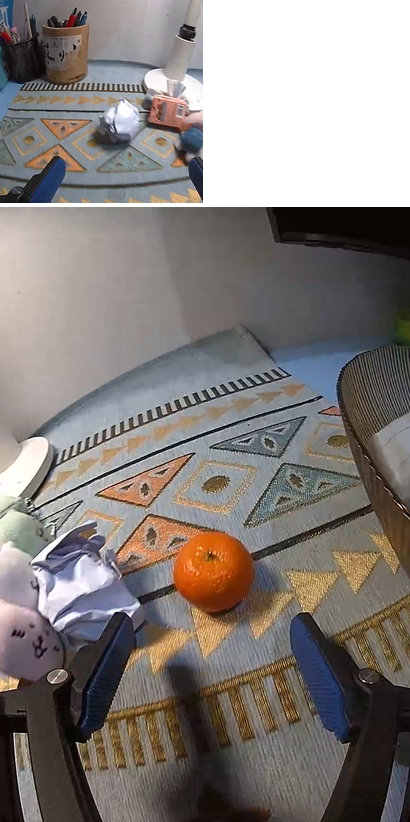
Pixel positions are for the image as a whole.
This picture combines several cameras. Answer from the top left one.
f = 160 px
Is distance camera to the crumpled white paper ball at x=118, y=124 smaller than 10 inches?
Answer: Yes.
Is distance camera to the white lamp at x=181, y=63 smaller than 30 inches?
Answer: Yes.
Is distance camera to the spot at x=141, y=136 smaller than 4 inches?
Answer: No.
